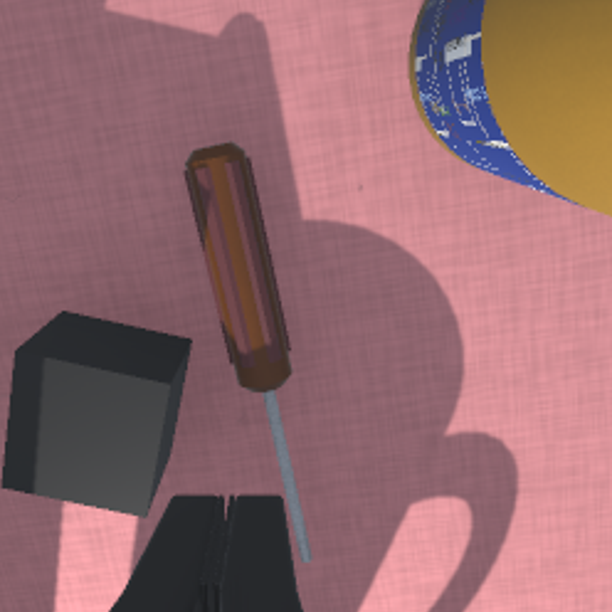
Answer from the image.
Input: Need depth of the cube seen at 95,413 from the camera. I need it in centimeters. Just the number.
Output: 20.4
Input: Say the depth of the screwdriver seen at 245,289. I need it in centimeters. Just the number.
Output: 22.1
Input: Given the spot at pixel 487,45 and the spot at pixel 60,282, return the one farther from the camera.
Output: spot at pixel 60,282
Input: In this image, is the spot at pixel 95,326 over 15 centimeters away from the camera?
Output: Yes
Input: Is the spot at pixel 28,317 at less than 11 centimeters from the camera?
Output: No
